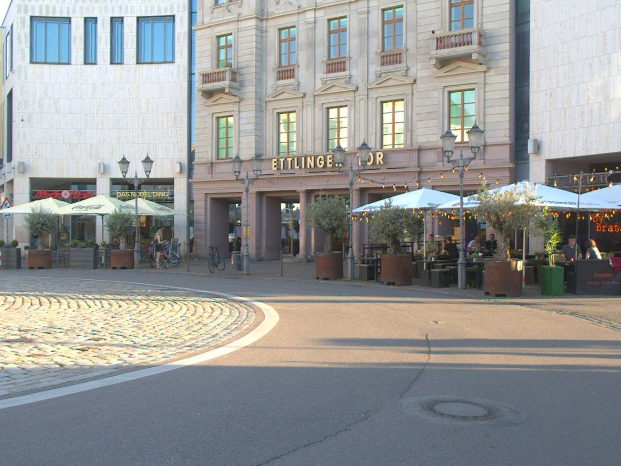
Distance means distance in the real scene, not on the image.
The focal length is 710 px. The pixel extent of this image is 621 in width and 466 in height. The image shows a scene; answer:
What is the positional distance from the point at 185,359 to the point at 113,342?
155 centimetres

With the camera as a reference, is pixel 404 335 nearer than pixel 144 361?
No

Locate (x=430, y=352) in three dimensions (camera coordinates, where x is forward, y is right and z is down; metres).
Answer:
(9.07, 1.52, 1.46)

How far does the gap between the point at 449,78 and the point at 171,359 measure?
24475mm

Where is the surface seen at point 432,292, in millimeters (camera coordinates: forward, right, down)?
(19040, 3268, 1515)

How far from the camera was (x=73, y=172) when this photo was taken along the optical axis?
38639 mm

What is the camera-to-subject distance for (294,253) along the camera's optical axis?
37826mm

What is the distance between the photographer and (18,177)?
3829cm

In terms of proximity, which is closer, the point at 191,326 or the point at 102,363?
the point at 102,363

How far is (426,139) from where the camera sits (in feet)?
101

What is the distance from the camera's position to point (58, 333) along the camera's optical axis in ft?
31.7

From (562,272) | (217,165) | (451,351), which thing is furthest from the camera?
(217,165)

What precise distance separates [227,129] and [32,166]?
11309mm

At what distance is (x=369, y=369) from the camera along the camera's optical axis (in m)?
7.79

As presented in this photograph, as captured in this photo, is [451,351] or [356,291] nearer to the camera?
[451,351]

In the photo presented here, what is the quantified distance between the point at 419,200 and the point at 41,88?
25.5m

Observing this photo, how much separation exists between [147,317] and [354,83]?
23.5 metres

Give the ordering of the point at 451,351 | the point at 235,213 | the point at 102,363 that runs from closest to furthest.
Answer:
the point at 102,363 < the point at 451,351 < the point at 235,213

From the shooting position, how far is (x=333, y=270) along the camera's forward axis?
24.4 m

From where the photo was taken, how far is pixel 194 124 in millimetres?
37567

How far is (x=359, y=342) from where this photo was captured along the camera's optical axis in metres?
9.67

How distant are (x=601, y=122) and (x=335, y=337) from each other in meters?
19.7

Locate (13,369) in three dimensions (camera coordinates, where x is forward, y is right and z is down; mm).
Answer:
(7240, -3089, 1352)
